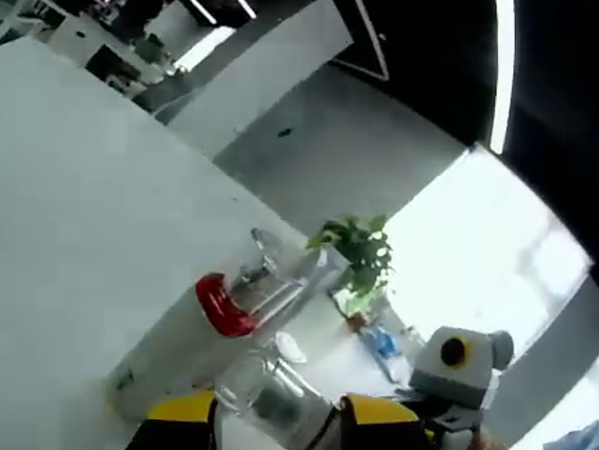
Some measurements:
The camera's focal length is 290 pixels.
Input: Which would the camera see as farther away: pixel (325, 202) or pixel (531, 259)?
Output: Pixel (325, 202) is more distant.
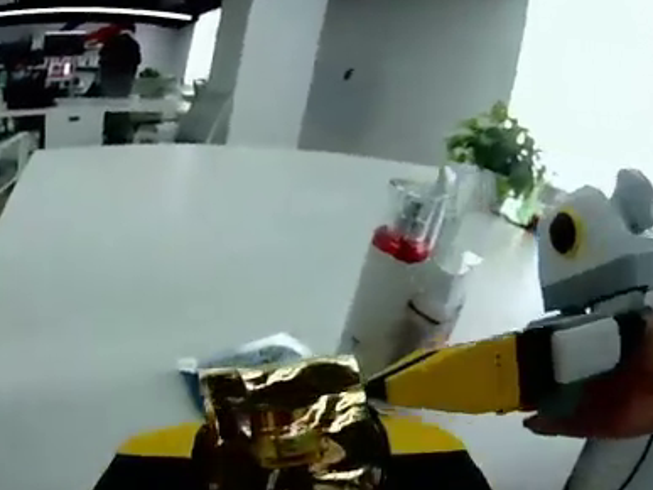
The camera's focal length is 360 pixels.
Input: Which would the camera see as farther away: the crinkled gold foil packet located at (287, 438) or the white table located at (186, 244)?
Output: The white table is more distant.
